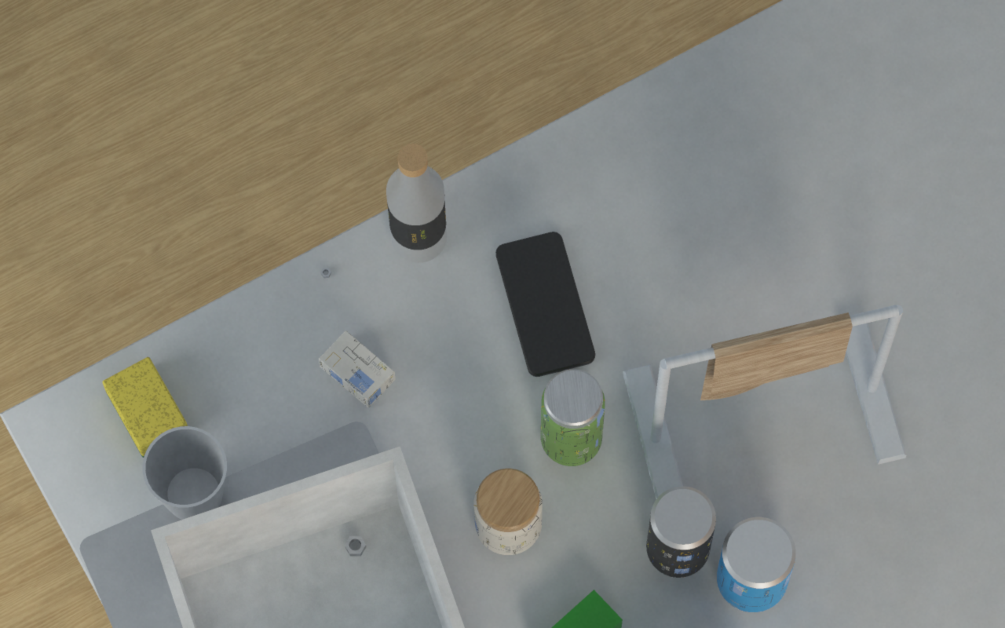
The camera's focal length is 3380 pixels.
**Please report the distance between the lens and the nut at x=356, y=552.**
3.49 m

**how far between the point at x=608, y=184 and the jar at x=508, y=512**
0.42 m

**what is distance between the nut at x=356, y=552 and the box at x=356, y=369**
0.19 m

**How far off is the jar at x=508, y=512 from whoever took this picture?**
3.41 m

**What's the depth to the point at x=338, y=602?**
3.48 m

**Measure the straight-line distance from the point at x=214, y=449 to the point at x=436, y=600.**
0.27 m

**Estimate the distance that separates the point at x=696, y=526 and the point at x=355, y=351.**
0.42 m

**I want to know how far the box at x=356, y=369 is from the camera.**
3.54 m

